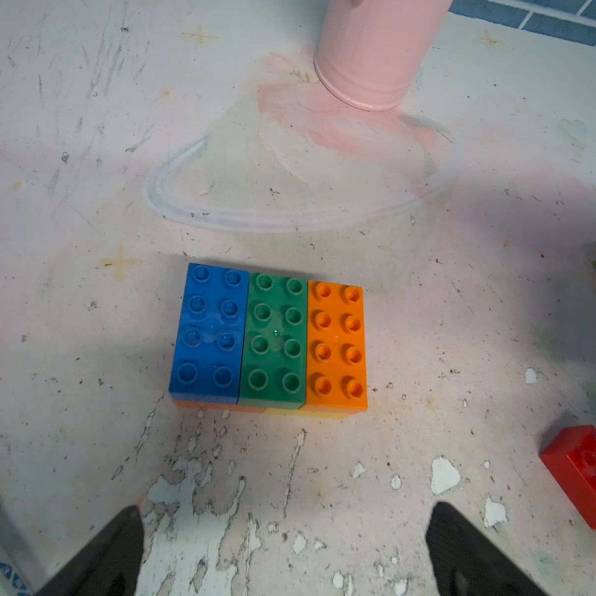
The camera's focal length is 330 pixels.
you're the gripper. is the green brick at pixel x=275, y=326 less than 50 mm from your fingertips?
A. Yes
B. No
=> B
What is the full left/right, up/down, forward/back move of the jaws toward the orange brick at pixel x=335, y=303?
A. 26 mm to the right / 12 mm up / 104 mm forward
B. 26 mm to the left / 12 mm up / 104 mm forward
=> A
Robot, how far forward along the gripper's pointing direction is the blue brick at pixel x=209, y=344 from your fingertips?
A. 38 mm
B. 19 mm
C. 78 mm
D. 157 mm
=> C
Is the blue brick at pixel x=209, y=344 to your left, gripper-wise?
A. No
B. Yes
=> B
